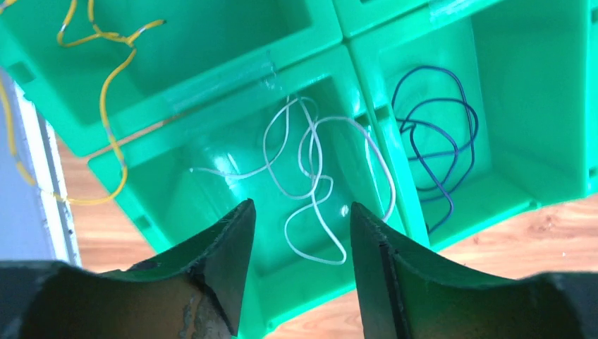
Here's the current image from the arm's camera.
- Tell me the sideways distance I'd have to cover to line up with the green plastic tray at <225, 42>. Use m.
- Close to 0.048 metres left.
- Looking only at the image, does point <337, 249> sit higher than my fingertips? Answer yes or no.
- No.
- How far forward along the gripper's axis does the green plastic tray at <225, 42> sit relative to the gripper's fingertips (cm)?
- That'd be 9.9 centimetres.
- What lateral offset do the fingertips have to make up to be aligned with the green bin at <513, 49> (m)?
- Close to 0.130 metres right.
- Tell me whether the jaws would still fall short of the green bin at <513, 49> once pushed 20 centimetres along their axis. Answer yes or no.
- No
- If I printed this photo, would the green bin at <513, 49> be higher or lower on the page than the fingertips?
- The green bin at <513, 49> is higher in the photo.
